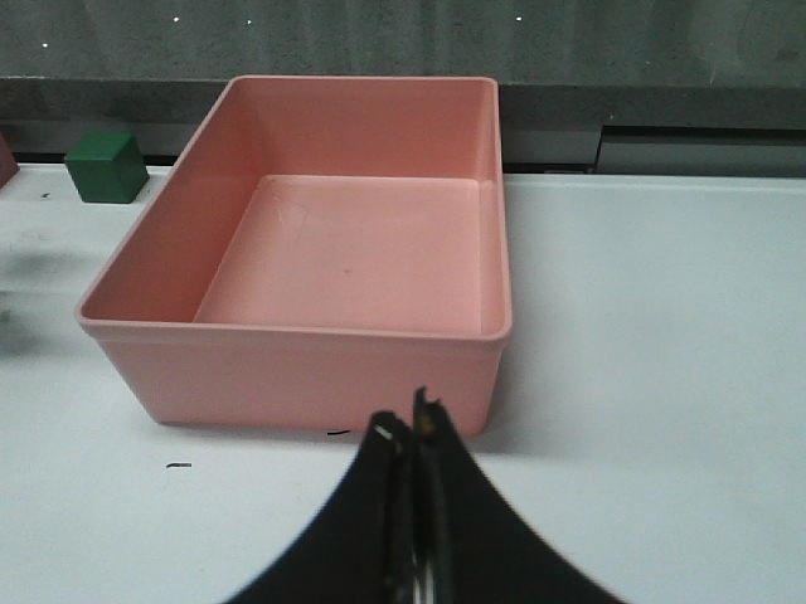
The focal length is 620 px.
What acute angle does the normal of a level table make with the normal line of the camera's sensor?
46°
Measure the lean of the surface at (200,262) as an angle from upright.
3°
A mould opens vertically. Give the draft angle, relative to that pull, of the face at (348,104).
2°
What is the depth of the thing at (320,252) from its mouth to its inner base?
100 millimetres
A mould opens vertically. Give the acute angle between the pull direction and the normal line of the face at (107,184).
90°
